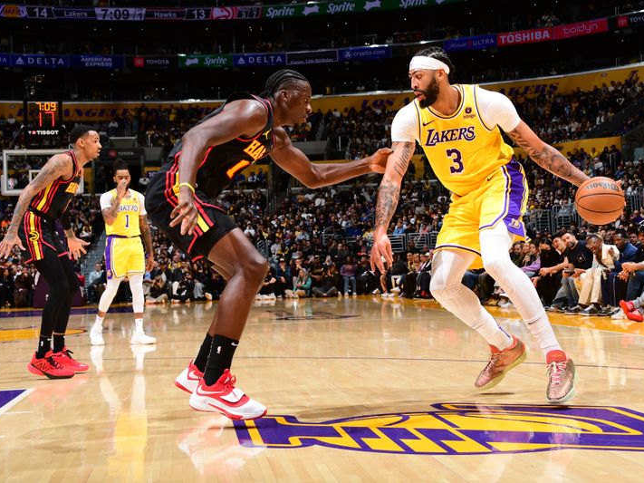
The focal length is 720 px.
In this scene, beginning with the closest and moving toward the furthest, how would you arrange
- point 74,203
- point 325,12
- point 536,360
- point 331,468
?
point 331,468 < point 536,360 < point 74,203 < point 325,12

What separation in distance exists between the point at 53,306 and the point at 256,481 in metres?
4.03

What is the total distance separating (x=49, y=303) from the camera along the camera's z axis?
6.20 meters

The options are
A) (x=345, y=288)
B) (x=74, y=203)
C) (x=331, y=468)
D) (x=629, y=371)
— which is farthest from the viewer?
(x=74, y=203)

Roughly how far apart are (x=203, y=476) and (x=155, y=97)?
38.6m

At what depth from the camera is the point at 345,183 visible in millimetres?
31503

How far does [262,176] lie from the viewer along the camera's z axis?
3239cm

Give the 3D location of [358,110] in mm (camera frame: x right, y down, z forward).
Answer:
(1886, -6831, 37661)

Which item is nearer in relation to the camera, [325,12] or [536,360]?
[536,360]

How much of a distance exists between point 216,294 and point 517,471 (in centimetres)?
1751

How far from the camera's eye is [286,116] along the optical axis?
427cm

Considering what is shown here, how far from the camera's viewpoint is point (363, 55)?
36.9m

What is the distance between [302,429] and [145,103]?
3748 cm

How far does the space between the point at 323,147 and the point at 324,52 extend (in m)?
6.31

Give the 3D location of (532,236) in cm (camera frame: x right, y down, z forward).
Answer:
(542, -14, 1858)

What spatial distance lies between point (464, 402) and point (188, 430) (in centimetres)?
161

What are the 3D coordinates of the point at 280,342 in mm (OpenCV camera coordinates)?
(-485, 1171, 8447)

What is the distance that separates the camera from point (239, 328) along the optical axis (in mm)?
3948

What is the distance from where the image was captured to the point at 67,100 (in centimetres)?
3826

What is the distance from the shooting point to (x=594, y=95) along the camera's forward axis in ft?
104

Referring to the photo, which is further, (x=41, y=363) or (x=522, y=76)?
(x=522, y=76)

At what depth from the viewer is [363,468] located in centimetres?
287

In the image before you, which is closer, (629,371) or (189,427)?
(189,427)
